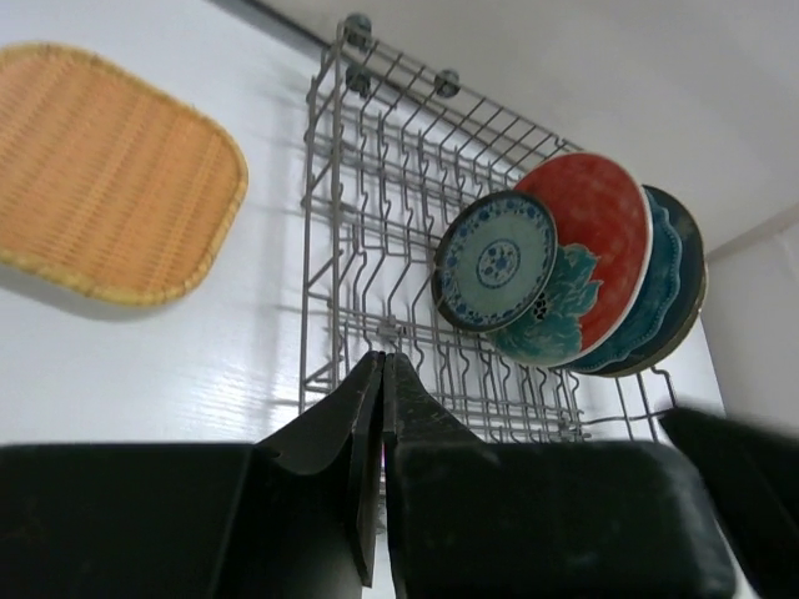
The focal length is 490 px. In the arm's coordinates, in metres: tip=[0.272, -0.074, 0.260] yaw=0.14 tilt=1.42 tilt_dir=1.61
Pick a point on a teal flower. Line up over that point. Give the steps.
Teal flower: at (544, 337)
Spot straight below the gripper: (201, 478)
Error right in the image ~ 0.262 m
Error up in the image ~ 0.134 m
Image right, in the arm's axes = (cos(yaw), sin(yaw)) = (cos(0.14), sin(0.14)) = (0.990, 0.140)
Image up, in the arm's axes = (-sin(yaw), cos(yaw)) = (-0.140, 0.990)
Move = error right * image right + error up * image up = 0.262 * (0.990, 0.140) + 0.134 * (-0.140, 0.990) = (0.241, 0.169) m
Goal = tip + move = (0.272, -0.074) + (0.241, 0.169) = (0.513, 0.095) m
Distance to move = sqrt(0.241**2 + 0.169**2) = 0.294 m
Lined up to begin with (within 0.02 m)? 0.294 >= 0.02, so no
